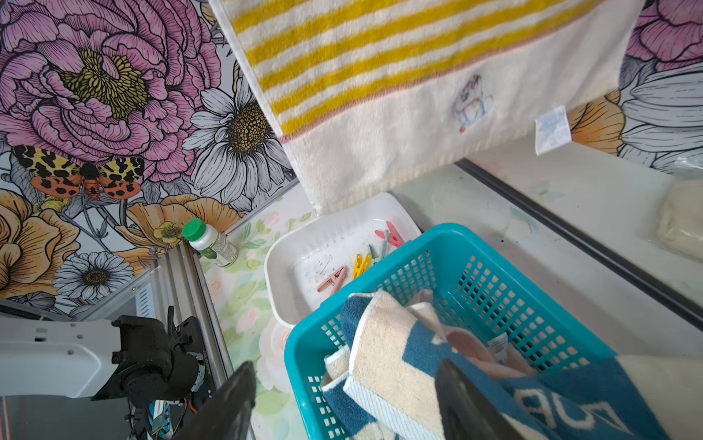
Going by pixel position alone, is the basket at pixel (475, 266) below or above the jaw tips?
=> Above.
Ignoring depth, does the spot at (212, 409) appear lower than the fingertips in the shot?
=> Yes.
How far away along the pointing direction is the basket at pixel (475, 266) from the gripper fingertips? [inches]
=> Approx. 7 inches.
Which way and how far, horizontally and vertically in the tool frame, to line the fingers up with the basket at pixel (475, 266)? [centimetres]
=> 16 centimetres to the right, then 8 centimetres down.
